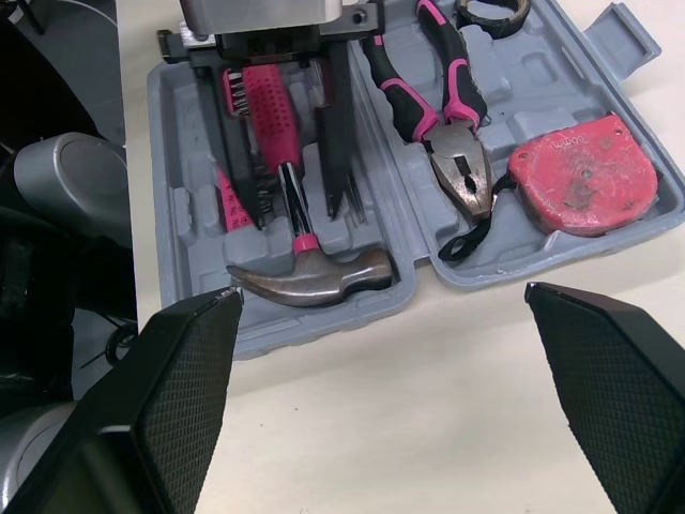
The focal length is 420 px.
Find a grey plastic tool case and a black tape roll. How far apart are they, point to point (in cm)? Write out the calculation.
Grey plastic tool case: at (550, 77), depth ≈ 23.2 cm
Black tape roll: at (503, 27), depth ≈ 24.6 cm
Difference across the image ≈ 4.1 cm
Depth difference = 24.6 - 23.2 = 1.4 cm
Distance = √(difference across the image² + depth difference²) = √(4.1² + 1.4²) = 4.3 cm
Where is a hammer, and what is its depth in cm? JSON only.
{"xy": [319, 281], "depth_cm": 19.6}
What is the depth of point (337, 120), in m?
0.18
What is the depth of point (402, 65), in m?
0.25
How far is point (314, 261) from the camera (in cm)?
19.9
